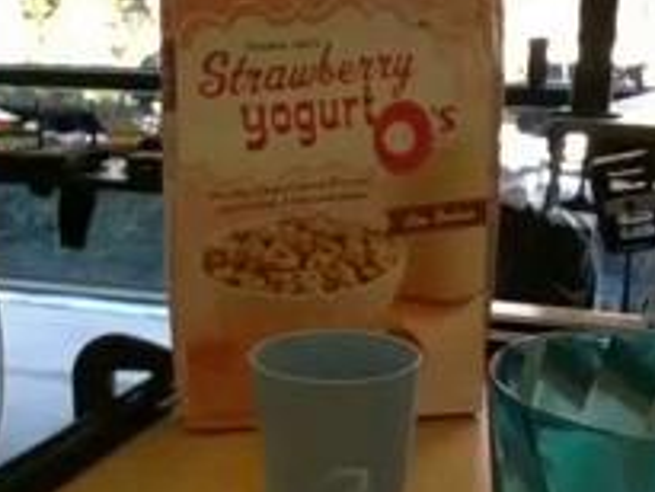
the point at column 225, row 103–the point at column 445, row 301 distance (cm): 18.2
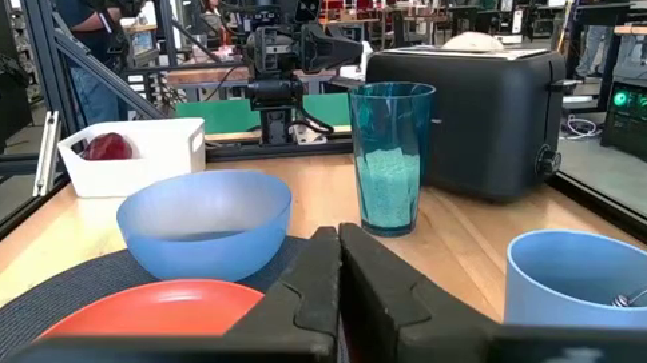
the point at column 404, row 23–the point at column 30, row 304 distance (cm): 505.0
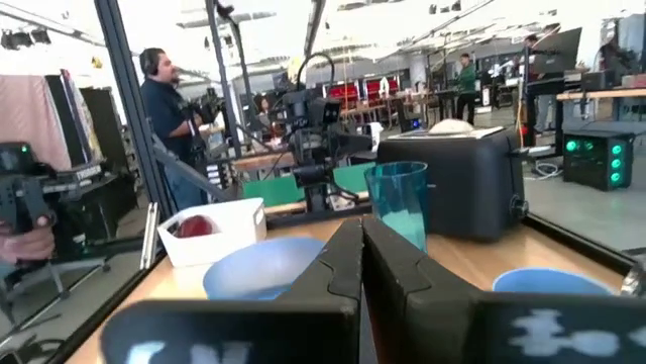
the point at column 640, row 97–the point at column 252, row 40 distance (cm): 406.8
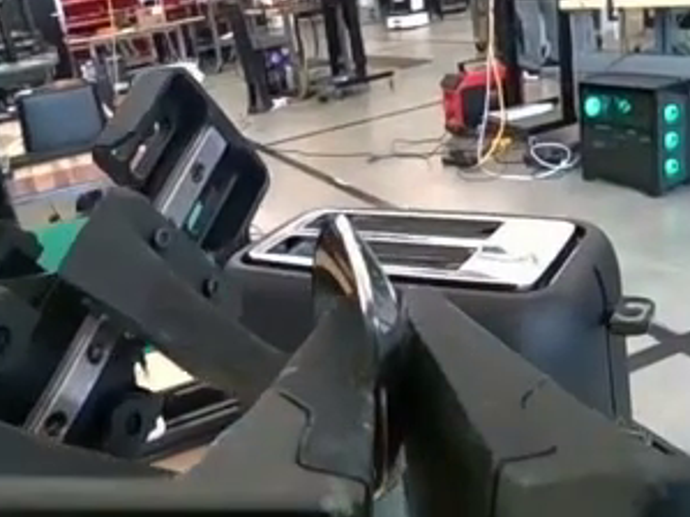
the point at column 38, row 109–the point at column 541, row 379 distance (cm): 202.7
